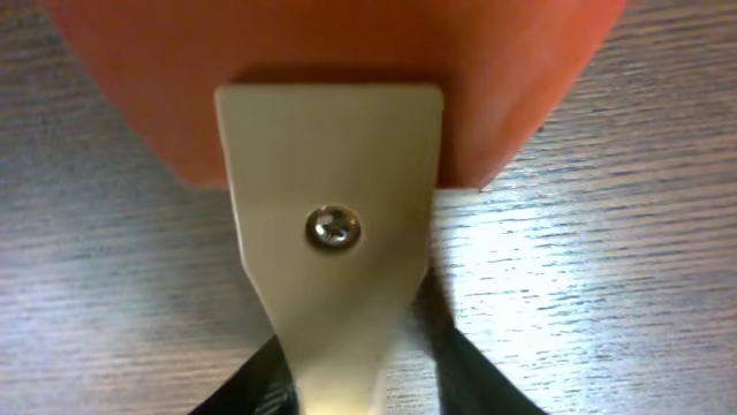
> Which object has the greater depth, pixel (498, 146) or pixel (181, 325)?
Pixel (181, 325), I'd say.
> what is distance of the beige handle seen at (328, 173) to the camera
I'd estimate 2.3in.
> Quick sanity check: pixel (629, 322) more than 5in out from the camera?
nope
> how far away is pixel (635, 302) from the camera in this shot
Approximately 3.6in.
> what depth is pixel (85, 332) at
The camera is 3.8in from pixel (85, 332).
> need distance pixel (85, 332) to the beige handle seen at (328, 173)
Roughly 3.4in.
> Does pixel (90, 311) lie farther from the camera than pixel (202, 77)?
yep
